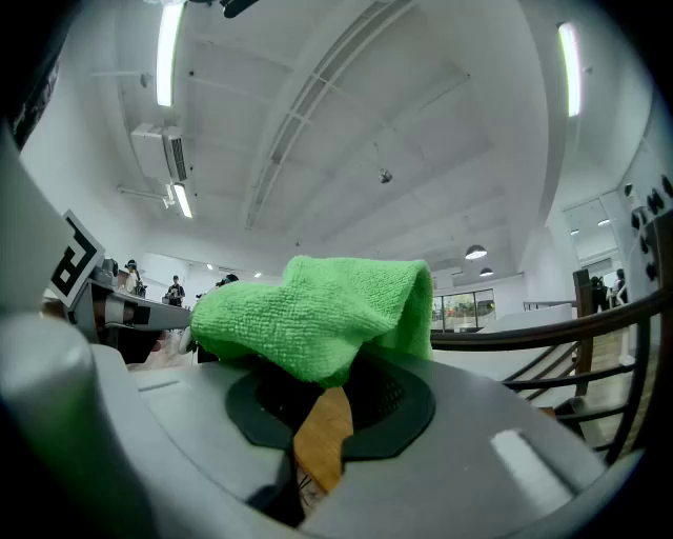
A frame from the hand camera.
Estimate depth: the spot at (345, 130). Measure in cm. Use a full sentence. Seen from the camera, the spot at (345, 130) lies at a depth of 200.9 cm.
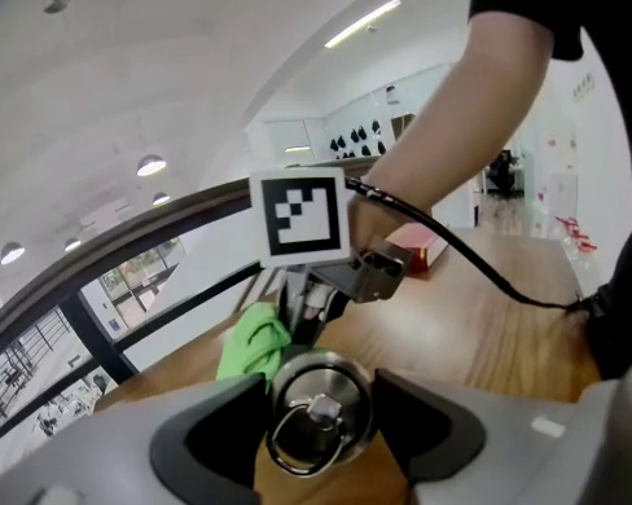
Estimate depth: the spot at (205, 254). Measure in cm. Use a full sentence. Seen from the camera, the spot at (205, 254) lies at a depth of 176.3 cm.
